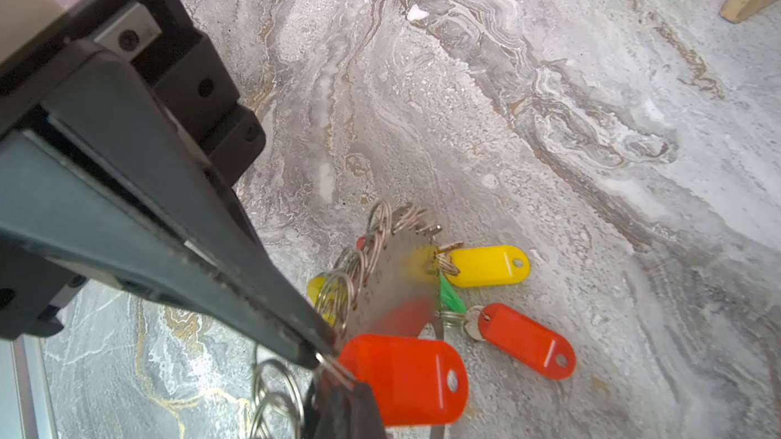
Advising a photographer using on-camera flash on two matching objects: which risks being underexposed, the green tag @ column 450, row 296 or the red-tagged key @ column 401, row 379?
the green tag

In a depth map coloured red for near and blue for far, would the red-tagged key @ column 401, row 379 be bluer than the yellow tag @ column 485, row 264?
no

